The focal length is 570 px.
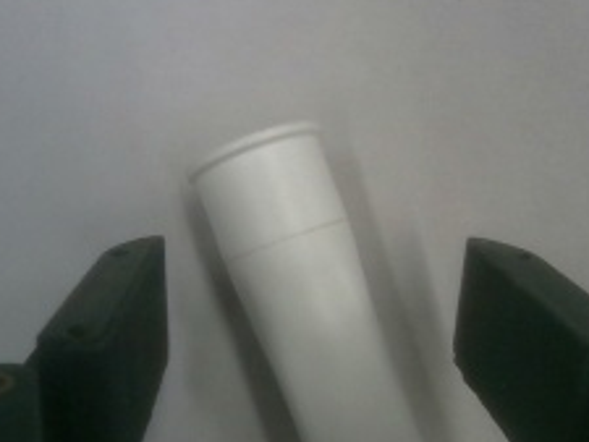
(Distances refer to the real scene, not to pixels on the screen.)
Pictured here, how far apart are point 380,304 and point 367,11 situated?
6.4 cm

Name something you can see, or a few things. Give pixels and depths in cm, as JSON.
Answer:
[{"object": "white tube", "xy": [323, 317], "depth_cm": 9.5}]

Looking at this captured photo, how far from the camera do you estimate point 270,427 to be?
11.4cm

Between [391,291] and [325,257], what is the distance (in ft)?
0.096

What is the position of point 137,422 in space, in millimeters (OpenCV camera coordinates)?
(-21, 27, 73)

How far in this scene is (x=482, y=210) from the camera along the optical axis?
124mm

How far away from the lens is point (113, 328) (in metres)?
0.066

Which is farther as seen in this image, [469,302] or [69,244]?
[69,244]

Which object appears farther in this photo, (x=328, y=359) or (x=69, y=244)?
(x=69, y=244)

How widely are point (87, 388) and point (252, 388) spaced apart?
0.057 m

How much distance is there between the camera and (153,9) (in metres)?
0.123

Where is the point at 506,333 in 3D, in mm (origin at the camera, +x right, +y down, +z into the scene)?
(30, 16, 82)

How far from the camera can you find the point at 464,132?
4.95 inches

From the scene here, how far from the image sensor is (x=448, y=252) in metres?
0.122

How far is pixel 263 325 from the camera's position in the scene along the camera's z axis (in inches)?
3.85

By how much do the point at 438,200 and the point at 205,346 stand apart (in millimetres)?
58

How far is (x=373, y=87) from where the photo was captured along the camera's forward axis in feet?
0.411

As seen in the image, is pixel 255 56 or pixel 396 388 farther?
pixel 255 56
